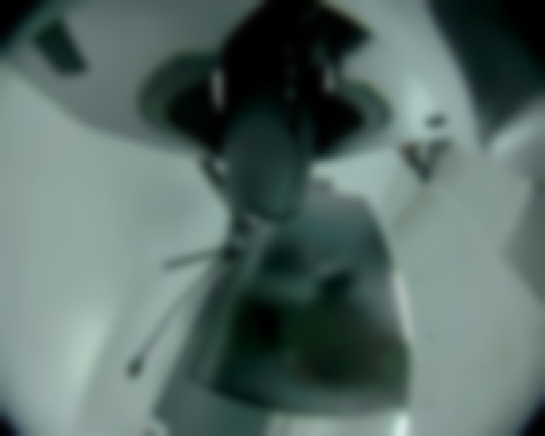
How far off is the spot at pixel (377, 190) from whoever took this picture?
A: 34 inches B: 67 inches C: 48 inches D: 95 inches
D
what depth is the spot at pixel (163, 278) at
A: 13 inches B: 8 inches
B
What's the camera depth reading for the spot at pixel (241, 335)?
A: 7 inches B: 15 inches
A
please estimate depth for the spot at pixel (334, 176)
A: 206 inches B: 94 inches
B
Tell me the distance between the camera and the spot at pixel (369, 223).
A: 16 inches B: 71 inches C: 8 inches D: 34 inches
A
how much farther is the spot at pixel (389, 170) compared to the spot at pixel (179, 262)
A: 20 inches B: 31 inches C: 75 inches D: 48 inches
C
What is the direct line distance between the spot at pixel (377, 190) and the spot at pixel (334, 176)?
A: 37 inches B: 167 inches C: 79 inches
A
